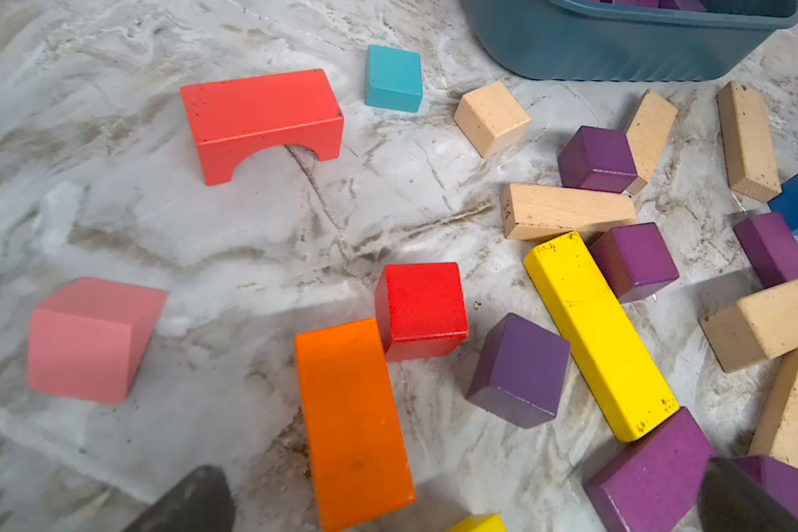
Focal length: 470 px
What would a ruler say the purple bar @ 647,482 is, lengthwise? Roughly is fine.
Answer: roughly 58 mm
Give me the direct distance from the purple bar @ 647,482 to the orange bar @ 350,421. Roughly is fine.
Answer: roughly 123 mm
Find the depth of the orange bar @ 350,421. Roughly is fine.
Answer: roughly 153 mm
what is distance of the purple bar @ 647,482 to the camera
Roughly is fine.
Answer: roughly 189 mm
